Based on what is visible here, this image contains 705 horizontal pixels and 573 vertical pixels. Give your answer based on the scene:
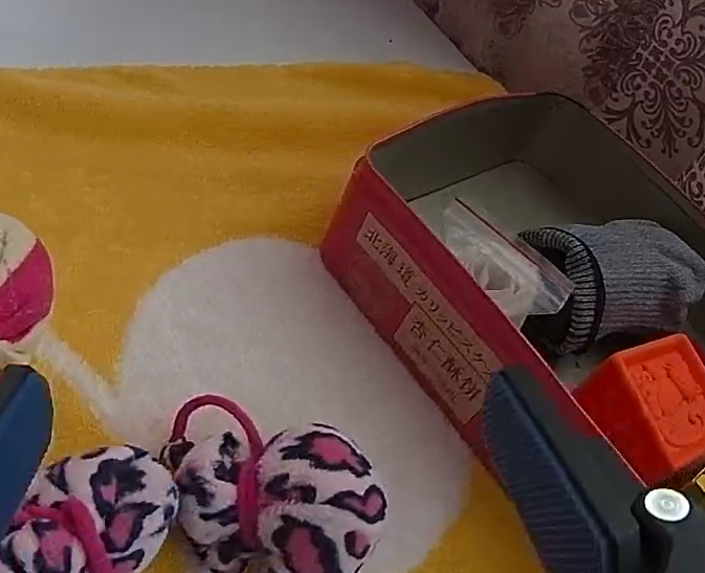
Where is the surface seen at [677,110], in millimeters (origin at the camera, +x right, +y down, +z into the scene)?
(233, -115, 403)

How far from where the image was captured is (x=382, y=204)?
0.25m

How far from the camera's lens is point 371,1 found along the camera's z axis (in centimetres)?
48.5

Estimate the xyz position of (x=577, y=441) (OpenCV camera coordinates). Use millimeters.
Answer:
(35, 24, 94)

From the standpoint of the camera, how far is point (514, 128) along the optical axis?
1.164ft

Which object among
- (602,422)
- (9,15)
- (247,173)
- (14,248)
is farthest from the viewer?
(9,15)

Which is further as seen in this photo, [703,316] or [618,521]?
[703,316]

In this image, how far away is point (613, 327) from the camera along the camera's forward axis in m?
0.28

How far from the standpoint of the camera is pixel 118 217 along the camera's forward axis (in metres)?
0.27

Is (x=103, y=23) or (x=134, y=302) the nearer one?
(x=134, y=302)

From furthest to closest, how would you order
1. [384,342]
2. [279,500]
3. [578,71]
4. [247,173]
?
[578,71]
[247,173]
[384,342]
[279,500]

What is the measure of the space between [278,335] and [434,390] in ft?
0.22

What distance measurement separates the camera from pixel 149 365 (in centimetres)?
23.3

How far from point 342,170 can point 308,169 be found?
18 millimetres

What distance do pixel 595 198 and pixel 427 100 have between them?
12.1 centimetres

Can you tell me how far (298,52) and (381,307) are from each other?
214mm

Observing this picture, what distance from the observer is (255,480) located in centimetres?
18.9

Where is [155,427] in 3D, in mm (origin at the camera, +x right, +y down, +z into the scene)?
(-68, 52, 218)

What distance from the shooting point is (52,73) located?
1.015 ft

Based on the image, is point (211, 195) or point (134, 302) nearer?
point (134, 302)

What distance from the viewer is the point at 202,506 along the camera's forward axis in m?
0.18

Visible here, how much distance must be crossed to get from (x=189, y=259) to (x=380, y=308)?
84 millimetres

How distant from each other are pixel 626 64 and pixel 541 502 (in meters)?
0.40
